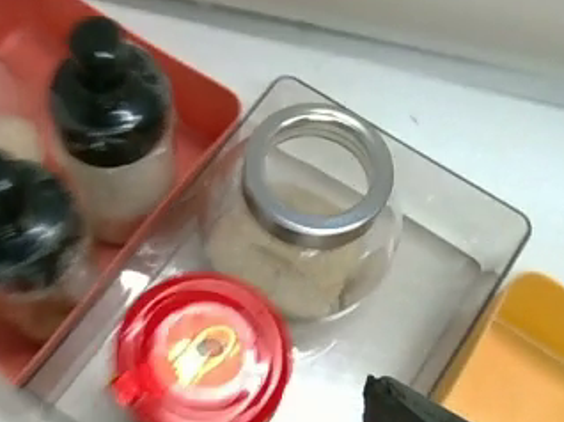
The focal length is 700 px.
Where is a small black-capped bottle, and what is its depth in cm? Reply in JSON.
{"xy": [109, 96], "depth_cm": 31.6}
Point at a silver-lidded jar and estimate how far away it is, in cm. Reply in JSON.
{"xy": [302, 220], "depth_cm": 31.3}
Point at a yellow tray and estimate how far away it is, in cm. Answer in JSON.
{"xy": [550, 375], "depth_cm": 39.3}
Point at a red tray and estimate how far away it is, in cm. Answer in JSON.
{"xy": [18, 11], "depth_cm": 44.5}
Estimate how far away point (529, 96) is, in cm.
46.4
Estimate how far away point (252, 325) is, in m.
0.26
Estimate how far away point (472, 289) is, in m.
0.41
